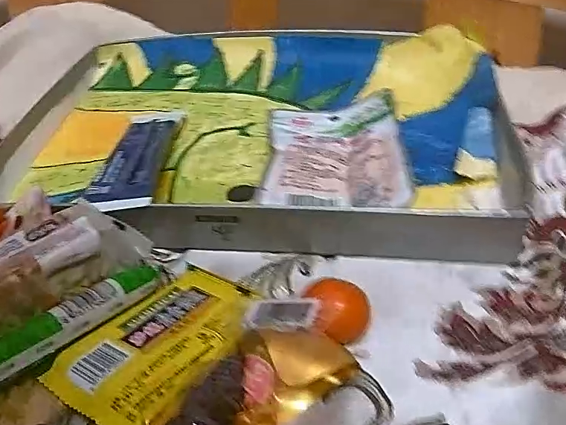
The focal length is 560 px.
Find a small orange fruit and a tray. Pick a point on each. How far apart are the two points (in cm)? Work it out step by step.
Small orange fruit: at (346, 310), depth ~ 23.9 cm
Tray: at (391, 234), depth ~ 27.5 cm
Offset in the image plane ~ 4.8 cm
Depth offset = 27.5 - 23.9 = 3.6 cm
Distance = sqrt(offset in the image plane**2 + depth offset**2) = sqrt(4.8**2 + 3.6**2) = 6.0 cm
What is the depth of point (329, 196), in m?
0.317
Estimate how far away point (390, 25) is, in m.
0.474
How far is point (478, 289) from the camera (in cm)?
26.0
